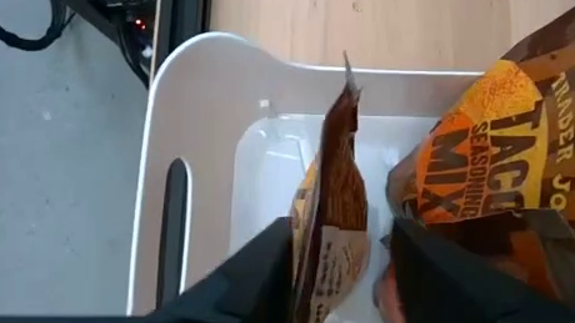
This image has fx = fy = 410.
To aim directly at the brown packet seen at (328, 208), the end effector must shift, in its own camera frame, up.
